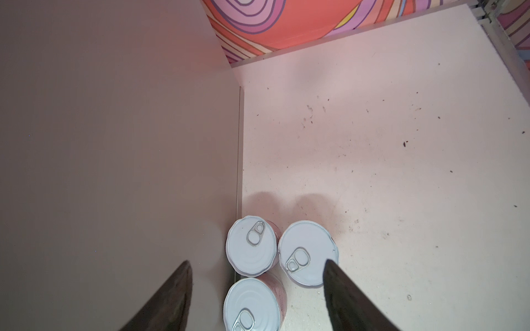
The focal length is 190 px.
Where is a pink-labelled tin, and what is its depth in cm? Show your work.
Pixel: (251, 247)
Edges: (226, 243), (277, 249)
Span in pixels = √((277 - 226)² + (249 - 243)²) = 51 px
Real span ≈ 7.4 cm
Depth = focal length × real span / span in pixels = 190 × 7.4 / 51 = 27.6 cm
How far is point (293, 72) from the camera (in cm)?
41.6
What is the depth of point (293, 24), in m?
0.42
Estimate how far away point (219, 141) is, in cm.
29.3
